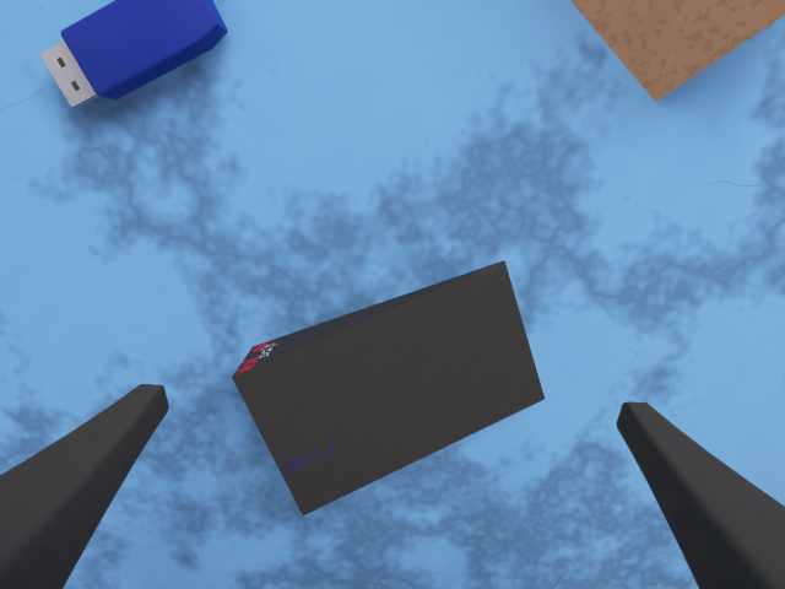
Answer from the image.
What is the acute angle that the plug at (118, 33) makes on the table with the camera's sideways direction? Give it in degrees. 24 degrees
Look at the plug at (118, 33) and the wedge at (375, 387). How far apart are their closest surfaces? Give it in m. 0.081 meters
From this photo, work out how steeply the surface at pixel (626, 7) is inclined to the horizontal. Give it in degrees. 43 degrees
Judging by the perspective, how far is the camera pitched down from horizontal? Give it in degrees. 73 degrees
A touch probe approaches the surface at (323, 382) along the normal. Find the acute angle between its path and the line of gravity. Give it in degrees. 14 degrees
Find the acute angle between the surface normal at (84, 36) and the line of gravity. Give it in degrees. 0 degrees
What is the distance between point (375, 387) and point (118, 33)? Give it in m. 0.117 meters
